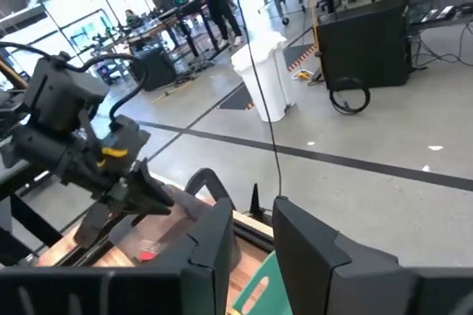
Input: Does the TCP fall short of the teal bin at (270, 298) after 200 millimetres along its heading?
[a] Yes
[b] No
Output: [b] No
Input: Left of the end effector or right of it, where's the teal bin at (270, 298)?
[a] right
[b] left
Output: [a] right
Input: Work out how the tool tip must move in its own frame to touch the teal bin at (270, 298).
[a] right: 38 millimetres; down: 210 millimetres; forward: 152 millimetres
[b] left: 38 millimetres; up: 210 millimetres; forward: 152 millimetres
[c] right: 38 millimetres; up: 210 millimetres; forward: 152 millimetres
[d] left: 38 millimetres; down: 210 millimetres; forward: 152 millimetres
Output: [a] right: 38 millimetres; down: 210 millimetres; forward: 152 millimetres
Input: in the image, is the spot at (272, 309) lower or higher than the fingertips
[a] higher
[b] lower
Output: [b] lower
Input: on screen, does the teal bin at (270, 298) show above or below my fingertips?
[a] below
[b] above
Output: [a] below
